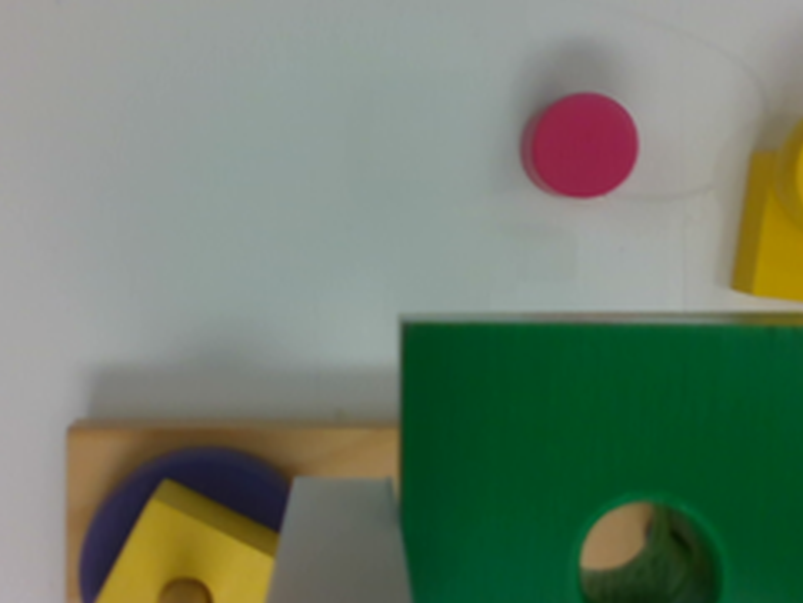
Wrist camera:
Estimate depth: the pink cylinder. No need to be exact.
approx. 13 in

